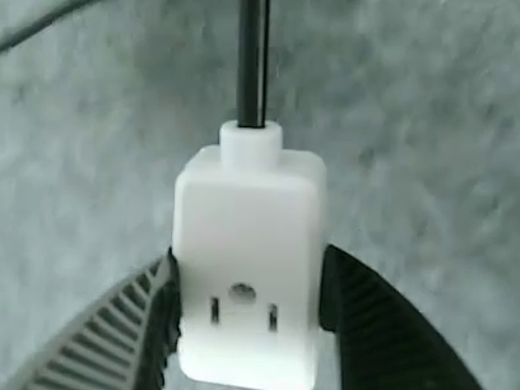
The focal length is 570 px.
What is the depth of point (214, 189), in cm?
11.8
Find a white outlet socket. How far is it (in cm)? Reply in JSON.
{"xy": [250, 272], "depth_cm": 12.0}
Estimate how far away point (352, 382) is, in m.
0.087
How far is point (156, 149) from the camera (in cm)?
19.9
